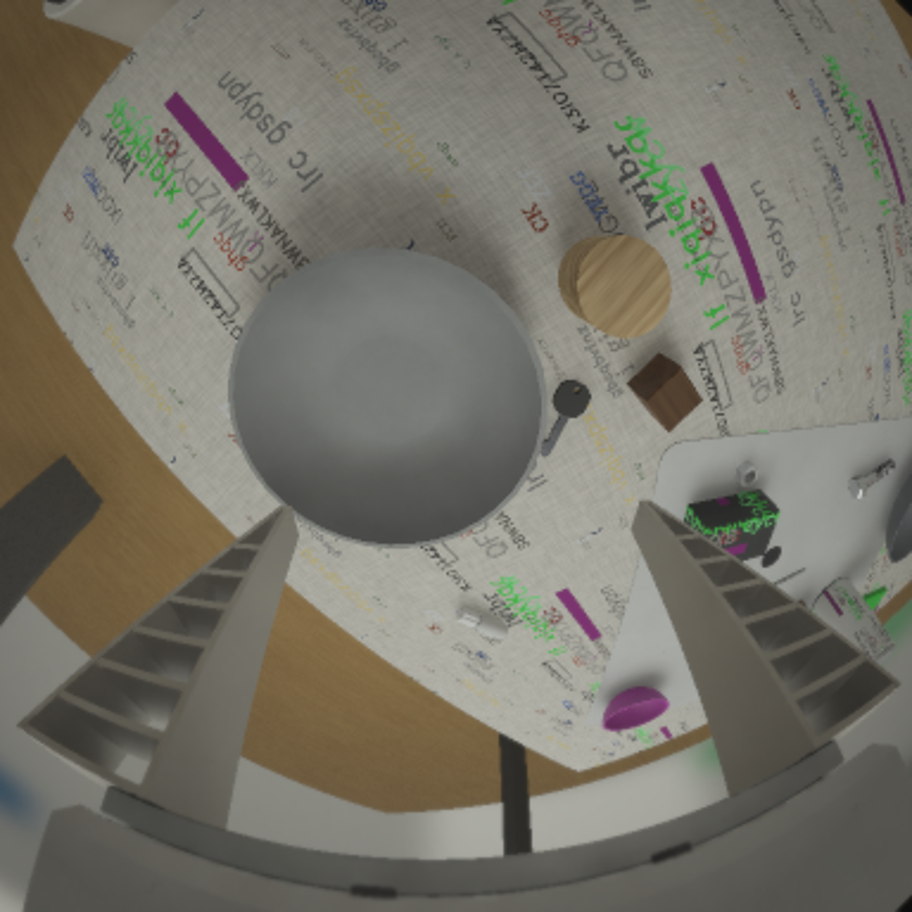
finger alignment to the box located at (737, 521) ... 19.5 centimetres to the right and 7.3 centimetres down
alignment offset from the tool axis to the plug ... 2.8 centimetres to the right and 18.6 centimetres down
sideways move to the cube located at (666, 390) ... 10.9 centimetres to the right
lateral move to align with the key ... 6.4 centimetres to the right
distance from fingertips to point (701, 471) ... 21.0 centimetres
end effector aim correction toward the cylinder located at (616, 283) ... 6.9 centimetres to the right and 6.3 centimetres up
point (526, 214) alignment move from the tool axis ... 3.5 centimetres to the right and 9.2 centimetres up
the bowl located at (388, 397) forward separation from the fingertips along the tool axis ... 11.5 centimetres
